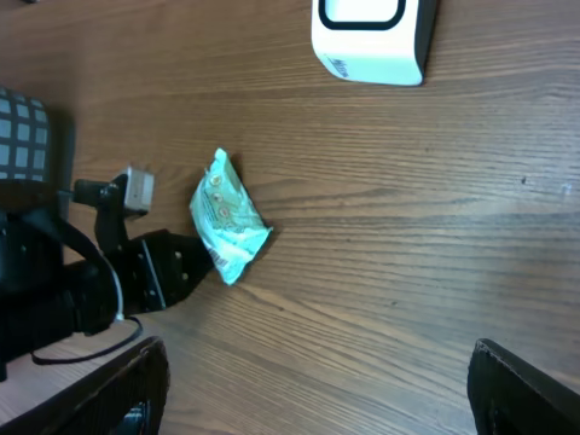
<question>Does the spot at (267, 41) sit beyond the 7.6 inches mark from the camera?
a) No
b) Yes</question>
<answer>b</answer>
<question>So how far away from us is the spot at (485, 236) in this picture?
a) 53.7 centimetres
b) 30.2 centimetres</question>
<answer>b</answer>
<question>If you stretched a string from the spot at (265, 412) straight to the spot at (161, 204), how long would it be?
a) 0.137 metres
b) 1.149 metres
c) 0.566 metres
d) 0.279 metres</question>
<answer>d</answer>
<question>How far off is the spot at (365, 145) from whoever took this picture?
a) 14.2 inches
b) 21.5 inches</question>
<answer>a</answer>
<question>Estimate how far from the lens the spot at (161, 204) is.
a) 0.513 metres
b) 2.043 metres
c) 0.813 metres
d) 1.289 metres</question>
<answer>a</answer>
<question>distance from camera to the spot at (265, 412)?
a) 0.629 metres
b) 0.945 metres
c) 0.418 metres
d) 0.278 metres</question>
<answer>c</answer>
